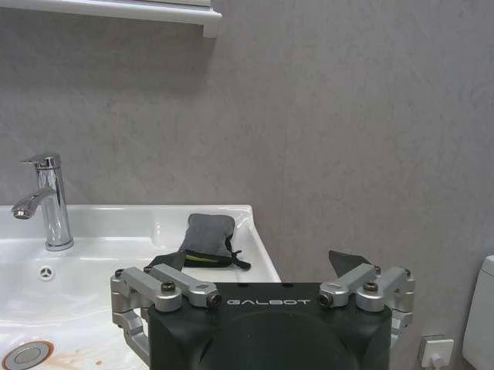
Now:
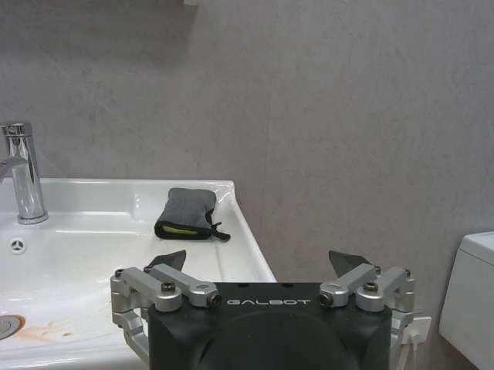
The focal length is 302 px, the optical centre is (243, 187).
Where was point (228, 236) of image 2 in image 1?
[249, 265]
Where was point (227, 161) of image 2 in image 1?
[245, 186]
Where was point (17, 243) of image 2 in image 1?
[46, 270]
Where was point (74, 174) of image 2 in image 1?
[98, 201]
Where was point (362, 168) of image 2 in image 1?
[379, 190]
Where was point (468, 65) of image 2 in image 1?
[486, 85]
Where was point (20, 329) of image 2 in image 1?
[49, 356]
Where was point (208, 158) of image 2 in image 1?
[227, 183]
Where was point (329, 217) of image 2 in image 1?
[346, 239]
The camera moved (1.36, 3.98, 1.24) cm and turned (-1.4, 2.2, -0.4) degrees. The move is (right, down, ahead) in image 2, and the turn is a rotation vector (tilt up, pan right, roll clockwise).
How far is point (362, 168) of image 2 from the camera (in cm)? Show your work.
In image 1: (379, 190)
Lens distortion: small
With the camera's turn undone = (379, 190) rotated by (1.4, -2.2, 0.4) degrees = (365, 184)
Shift in y = 184 - 168 = 16 px
Pixels from centre = 184 - 187 = -3 px
Depth = (focal length × move down - pixels from centre × move ahead) / shift = (302 × 3.98 - (-3) × 1.24) / 16 = (1201.96 - (-3.72)) / 16 = 1205.68 / 16 = 75.4 cm
